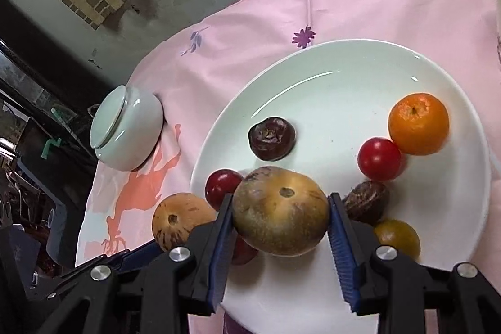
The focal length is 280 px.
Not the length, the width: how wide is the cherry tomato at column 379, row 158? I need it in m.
0.031 m or so.
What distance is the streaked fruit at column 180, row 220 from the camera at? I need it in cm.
Looks like 14.4 cm.
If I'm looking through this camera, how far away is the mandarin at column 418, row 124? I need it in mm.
168 mm or so.
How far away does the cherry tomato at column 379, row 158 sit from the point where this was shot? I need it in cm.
Its depth is about 18.0 cm.
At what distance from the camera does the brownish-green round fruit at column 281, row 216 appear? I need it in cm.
I'd estimate 9.9 cm.
